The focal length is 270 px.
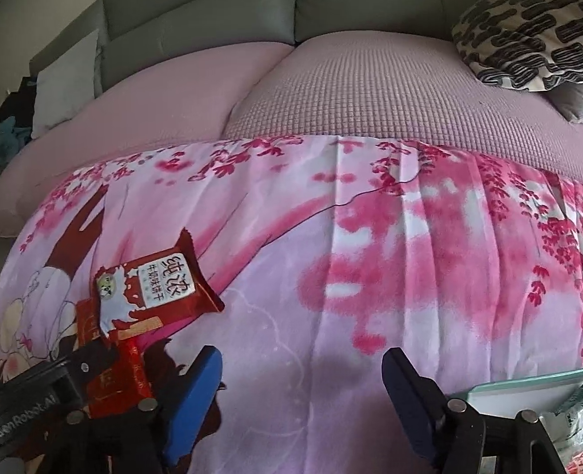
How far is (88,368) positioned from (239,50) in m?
0.746

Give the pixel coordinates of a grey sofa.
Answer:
[294,3]

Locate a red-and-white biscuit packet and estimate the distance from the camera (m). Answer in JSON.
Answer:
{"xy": [152, 285], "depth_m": 0.144}

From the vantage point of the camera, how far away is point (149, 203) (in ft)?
0.728

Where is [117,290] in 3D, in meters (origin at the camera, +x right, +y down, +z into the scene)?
(-0.103, 0.028, 0.136)

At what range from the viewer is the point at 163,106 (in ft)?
1.375

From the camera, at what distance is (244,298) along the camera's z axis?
156 mm

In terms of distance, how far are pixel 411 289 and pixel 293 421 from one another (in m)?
0.095

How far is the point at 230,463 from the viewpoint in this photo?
0.100 meters

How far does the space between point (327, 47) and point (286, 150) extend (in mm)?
388

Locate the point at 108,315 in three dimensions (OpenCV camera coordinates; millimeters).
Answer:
(-104, 40, 125)

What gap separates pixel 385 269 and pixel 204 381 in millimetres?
114

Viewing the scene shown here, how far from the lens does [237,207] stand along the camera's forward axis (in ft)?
0.654

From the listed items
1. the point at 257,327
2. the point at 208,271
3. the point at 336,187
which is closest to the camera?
the point at 257,327

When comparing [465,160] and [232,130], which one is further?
[232,130]

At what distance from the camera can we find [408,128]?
0.247 m

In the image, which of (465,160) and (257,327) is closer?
(257,327)

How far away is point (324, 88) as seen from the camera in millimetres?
311

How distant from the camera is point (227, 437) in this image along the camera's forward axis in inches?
4.26
